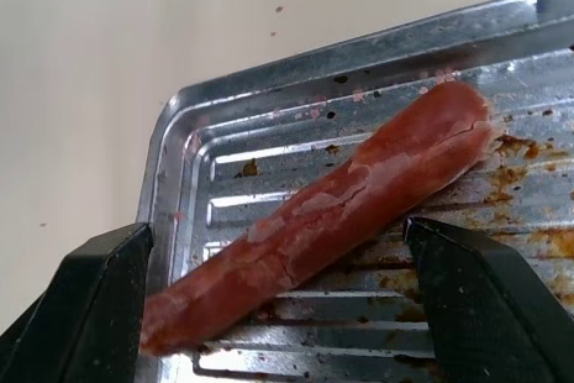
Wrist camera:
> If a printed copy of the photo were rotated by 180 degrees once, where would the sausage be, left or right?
left
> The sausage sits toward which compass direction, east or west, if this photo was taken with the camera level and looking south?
west
